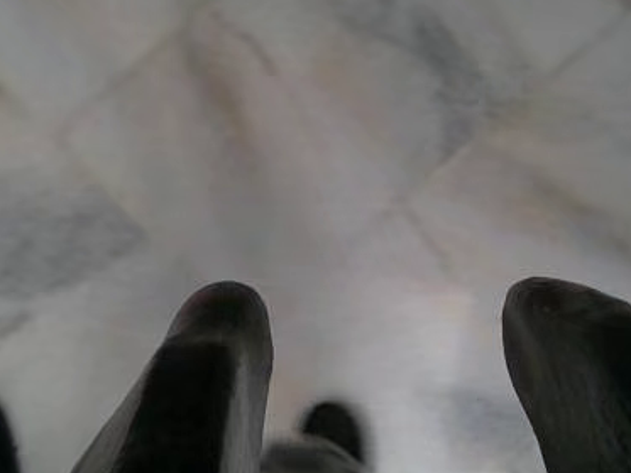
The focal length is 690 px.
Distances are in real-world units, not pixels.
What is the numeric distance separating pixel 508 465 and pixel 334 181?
0.314m

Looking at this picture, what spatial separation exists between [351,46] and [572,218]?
275 mm

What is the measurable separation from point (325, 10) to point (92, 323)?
38.4cm

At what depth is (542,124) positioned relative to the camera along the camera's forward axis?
2.207ft

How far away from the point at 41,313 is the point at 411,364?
356mm

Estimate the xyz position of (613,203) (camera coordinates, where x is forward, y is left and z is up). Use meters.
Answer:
(0.662, -0.288, 0.031)

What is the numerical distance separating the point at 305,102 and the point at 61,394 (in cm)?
36.6

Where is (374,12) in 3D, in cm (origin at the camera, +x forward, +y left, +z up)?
(68.9, -5.8, 22.4)

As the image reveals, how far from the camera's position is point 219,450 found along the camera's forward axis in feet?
0.198

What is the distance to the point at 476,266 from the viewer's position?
65.3 centimetres

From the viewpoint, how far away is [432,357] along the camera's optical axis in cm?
64.1

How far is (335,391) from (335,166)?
21.6cm

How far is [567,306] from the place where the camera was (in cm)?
8.4

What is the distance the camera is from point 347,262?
25.76 inches

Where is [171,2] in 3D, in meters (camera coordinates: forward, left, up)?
(0.690, 0.146, 0.235)

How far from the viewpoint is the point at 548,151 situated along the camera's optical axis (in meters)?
0.669

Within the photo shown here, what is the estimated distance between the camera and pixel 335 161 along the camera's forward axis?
66.8 cm

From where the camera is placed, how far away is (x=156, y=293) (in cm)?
64.9
